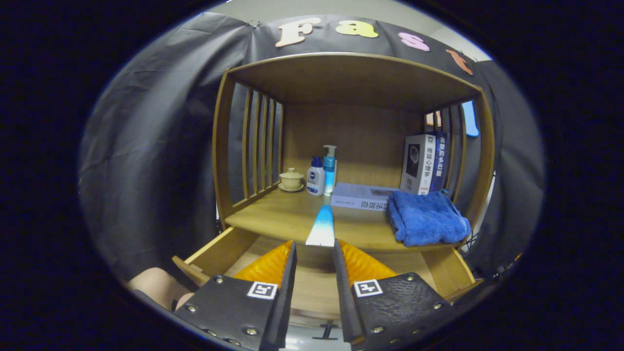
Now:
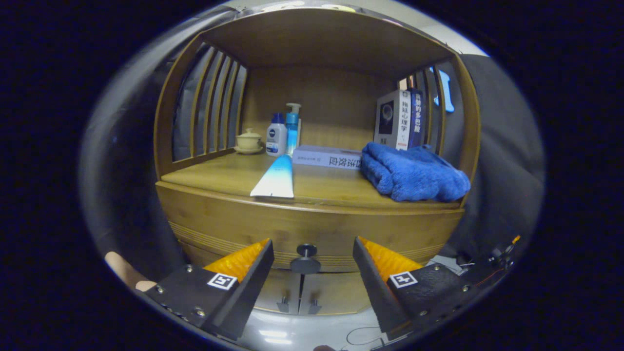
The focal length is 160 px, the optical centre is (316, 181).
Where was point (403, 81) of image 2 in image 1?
[430, 115]
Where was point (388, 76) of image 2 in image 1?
[417, 110]
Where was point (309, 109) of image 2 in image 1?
[343, 149]
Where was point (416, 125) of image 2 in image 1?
[438, 170]
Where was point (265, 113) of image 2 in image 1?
[304, 151]
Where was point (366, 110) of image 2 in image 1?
[396, 148]
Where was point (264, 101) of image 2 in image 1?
[302, 138]
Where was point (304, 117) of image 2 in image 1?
[340, 157]
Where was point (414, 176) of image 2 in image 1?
[421, 231]
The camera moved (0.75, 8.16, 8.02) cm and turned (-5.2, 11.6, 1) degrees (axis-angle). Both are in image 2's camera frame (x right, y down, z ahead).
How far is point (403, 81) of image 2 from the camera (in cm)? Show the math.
In image 1: (430, 115)
Lens distortion: too large to triangulate
Estimated depth ~ 38.5 cm
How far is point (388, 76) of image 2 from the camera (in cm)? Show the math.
In image 1: (417, 110)
Lens distortion: too large to triangulate
Estimated depth ~ 40.0 cm
